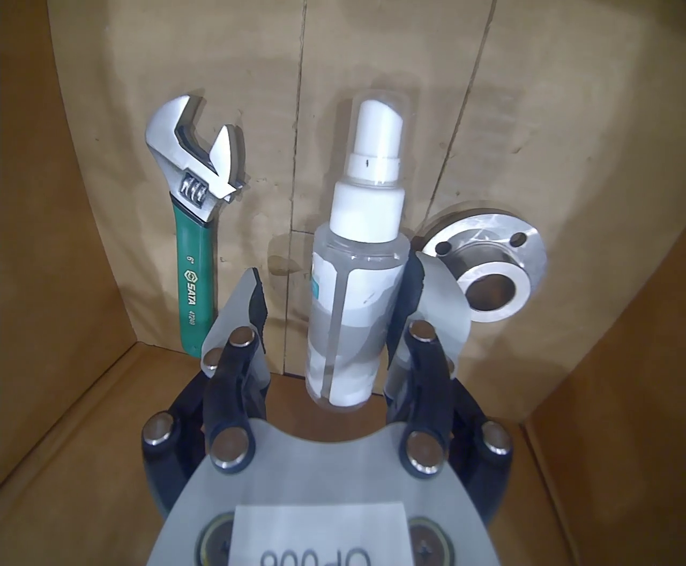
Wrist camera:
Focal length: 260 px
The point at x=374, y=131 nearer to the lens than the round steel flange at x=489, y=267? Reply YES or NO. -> YES.
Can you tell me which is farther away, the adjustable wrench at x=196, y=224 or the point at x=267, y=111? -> The adjustable wrench at x=196, y=224.
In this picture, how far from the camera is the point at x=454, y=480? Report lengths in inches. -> Roughly 2.1 inches.
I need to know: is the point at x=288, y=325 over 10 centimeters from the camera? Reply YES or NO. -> YES.
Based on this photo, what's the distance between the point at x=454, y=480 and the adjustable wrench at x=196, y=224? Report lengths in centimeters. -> Roughly 14.3 centimeters.
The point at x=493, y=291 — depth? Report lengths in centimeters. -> Roughly 11.7 centimeters.
